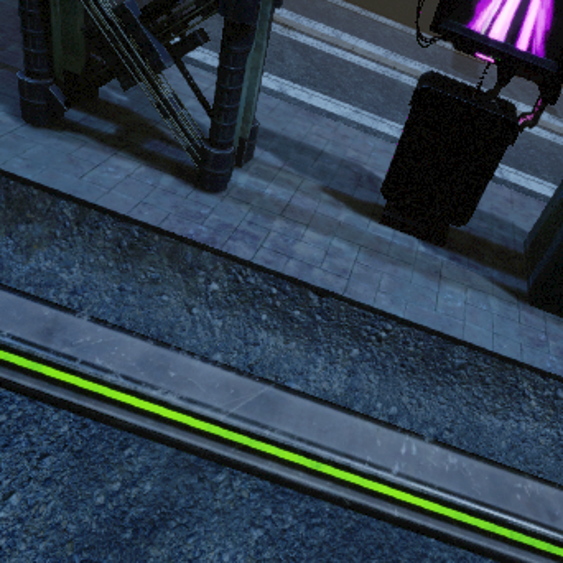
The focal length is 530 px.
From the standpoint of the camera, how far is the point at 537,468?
6.35 metres

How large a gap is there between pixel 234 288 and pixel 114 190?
208 cm

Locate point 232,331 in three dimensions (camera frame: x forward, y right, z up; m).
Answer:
(6.96, -0.56, -0.64)

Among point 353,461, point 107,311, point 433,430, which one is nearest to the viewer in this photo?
point 353,461

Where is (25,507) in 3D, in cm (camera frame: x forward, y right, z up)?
(539, -229, -209)

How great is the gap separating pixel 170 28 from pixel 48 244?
336cm

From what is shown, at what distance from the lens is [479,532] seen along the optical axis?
221 inches

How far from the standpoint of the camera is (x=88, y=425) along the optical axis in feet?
20.0

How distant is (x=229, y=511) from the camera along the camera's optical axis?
562 cm

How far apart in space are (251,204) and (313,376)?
2678 mm

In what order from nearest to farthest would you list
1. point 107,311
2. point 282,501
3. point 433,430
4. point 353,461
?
point 353,461
point 282,501
point 433,430
point 107,311

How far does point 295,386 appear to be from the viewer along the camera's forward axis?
671 cm

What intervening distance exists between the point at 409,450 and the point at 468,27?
5.17 metres

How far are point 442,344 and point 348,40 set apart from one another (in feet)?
37.0

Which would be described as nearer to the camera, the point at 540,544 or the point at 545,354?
the point at 540,544

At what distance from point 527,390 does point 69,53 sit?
314 inches

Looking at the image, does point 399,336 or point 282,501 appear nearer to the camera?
point 282,501

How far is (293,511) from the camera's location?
18.7ft

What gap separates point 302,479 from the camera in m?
5.77

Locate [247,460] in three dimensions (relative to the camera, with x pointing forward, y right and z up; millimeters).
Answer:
(5842, -314, -1921)

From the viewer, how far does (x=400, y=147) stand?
7302 mm

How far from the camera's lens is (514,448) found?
6.44m

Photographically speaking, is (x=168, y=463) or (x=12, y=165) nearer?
(x=168, y=463)
